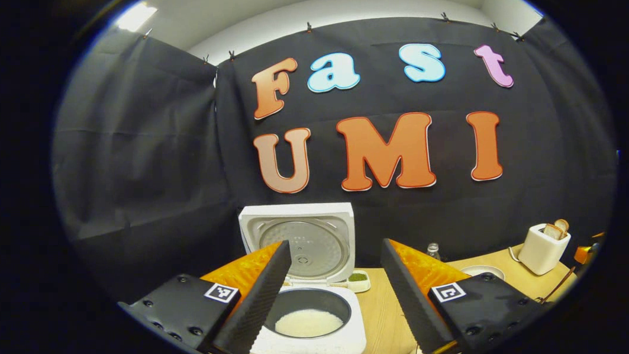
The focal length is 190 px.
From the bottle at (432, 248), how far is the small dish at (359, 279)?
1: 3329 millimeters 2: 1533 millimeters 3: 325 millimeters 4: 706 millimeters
3
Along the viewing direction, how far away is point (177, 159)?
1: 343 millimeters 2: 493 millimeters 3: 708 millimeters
3
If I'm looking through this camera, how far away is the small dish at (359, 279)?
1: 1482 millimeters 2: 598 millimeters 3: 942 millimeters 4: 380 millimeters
2
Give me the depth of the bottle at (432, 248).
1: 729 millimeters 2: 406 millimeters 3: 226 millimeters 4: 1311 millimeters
2
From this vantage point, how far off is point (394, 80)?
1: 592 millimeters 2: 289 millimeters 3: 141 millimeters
1
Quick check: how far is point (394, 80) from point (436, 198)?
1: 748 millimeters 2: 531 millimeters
2
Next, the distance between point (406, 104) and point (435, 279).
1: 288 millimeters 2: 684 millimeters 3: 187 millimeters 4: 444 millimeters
2
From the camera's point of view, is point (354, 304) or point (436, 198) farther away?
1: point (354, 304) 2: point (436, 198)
2
